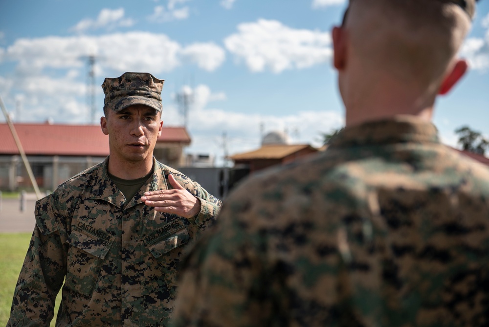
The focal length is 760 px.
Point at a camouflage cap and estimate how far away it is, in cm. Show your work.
Pixel: (133, 91)
Endpoints: (103, 92), (162, 88)
Size in the image = √((162 - 103)² + (92 - 88)²) = 59 px
Actual size ≈ 17.0 cm
Depth = focal length × actual size / size in the image = 760 × 17.0 / 59 = 219.0 cm
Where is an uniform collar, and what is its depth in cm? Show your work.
Pixel: (388, 132)
Endpoints: (332, 141), (435, 128)
Size in the image = √((435 - 332)² + (141 - 128)²) = 104 px
Actual size ≈ 15.7 cm
Depth = focal length × actual size / size in the image = 760 × 15.7 / 104 = 114.7 cm
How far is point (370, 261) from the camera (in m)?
1.078
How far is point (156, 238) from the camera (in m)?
2.066
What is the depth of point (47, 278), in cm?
201.0
